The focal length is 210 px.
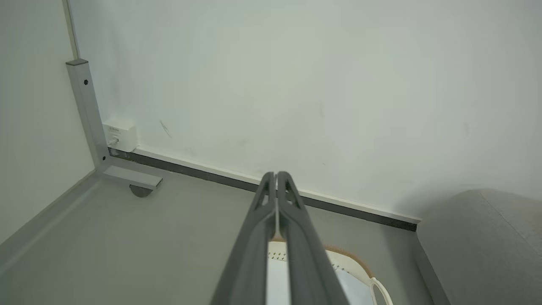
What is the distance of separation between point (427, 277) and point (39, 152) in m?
0.987

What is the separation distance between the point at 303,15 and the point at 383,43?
0.196 m

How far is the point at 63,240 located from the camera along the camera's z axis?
18.14 inches

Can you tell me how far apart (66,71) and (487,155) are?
110.2 centimetres

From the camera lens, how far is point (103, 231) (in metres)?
0.500

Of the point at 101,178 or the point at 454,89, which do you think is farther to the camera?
the point at 101,178

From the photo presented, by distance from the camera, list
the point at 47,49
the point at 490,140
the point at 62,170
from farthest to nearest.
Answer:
the point at 490,140
the point at 62,170
the point at 47,49

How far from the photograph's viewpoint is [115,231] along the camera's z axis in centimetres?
50.9

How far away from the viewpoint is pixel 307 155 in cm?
64.5

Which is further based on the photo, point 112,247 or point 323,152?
point 323,152

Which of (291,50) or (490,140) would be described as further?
(490,140)

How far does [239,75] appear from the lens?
21.04 inches

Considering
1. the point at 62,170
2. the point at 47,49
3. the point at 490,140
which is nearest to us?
the point at 47,49

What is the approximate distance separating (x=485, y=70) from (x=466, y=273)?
0.484 m

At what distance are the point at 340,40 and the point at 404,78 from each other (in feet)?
0.619

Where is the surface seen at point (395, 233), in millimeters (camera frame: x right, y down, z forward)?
(454, 307, 724)

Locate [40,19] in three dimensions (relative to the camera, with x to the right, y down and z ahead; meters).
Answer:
(-0.390, -0.221, 0.328)

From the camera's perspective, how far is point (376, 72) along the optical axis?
500mm

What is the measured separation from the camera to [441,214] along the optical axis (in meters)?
0.560

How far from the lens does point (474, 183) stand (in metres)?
0.646

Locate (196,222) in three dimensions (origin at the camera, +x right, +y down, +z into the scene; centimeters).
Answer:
(-20.1, 21.2, 58.4)

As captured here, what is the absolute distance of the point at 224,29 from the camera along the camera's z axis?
18.92 inches

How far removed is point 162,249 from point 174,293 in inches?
4.37
